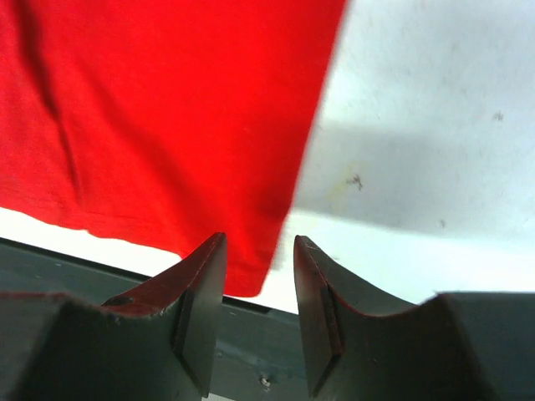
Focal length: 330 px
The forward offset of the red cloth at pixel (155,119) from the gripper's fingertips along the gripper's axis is 50 mm.
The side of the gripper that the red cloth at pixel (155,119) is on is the left.
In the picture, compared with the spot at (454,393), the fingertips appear higher.
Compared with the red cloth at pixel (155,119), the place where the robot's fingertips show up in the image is lower.
